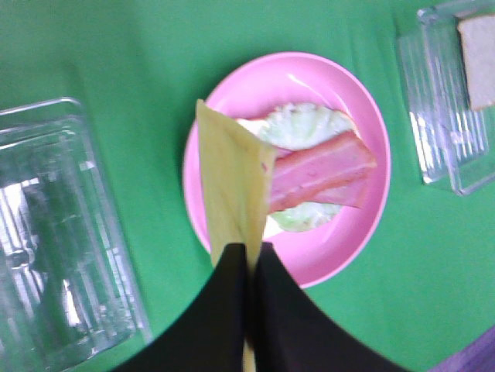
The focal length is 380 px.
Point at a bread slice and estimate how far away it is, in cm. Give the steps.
Pixel: (476, 30)
Edges: (476, 16), (476, 109)
Size in the image = 109 - 16 = 93 px
Physical size ≈ 10.7 cm
Depth = focal length · physical size / size in the image = 380 · 10.7 / 93 = 43.7 cm
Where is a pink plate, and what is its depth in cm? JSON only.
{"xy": [275, 79], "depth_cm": 34.2}
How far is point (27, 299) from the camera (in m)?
0.276
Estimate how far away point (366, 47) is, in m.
0.397
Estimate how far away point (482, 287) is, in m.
0.500
